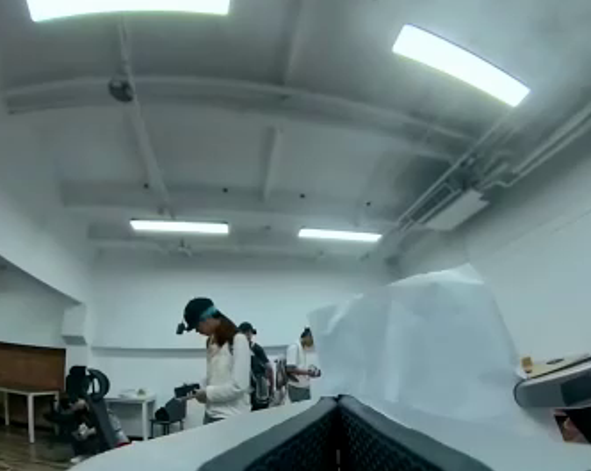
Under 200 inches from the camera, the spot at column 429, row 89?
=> Yes
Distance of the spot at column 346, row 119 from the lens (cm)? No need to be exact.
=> 270
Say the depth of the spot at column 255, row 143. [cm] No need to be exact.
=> 306
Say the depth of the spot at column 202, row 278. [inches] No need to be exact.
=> 174
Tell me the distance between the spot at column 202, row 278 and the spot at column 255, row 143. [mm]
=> 2498
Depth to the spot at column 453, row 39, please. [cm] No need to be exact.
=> 198
